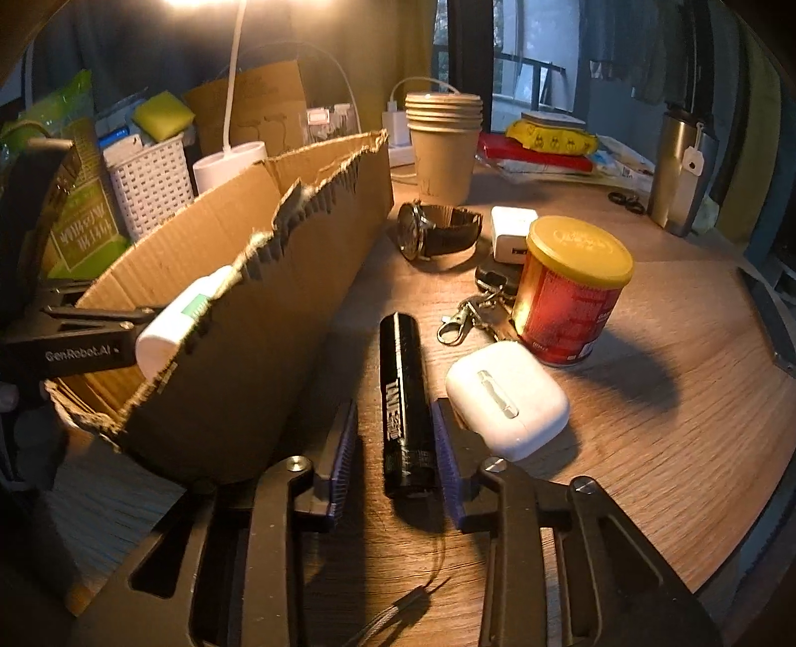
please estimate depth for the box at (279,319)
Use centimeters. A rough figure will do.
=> 10 cm.
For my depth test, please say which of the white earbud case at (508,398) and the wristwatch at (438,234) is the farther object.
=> The wristwatch.
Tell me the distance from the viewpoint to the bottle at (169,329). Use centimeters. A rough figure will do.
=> 10 cm.
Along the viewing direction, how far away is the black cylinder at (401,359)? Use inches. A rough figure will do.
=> 5 in.
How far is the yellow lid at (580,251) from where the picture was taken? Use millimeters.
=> 115 mm.
